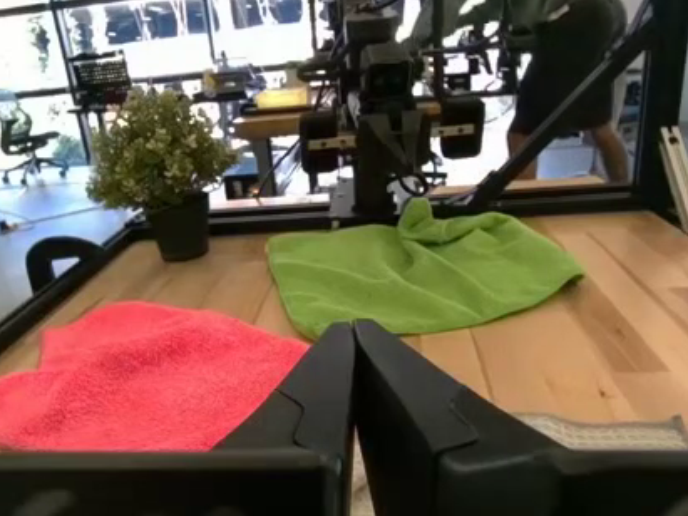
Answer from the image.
Which way and how far, on each of its three axes, should the hand travel to reach the pink cloth at (156, 376)? No need to be exact. Tell me briefly.
I'd say 13 centimeters to the left, 19 centimeters down and 29 centimeters forward.
